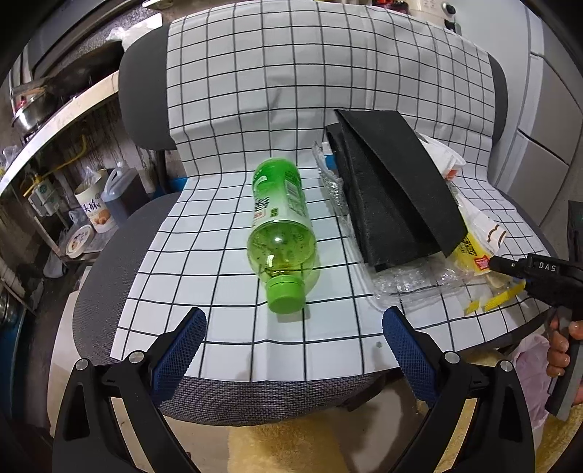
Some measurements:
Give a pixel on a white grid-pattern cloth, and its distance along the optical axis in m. (291, 91), 0.293 metres
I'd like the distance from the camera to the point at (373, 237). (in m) 0.187 metres
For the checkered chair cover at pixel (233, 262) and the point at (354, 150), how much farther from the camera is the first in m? 0.059 metres
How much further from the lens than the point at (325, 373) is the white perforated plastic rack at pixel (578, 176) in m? I can't answer that: there isn't a white perforated plastic rack in the photo.
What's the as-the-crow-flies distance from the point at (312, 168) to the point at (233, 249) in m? 0.225 metres
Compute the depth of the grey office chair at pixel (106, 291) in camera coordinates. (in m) 0.211 metres
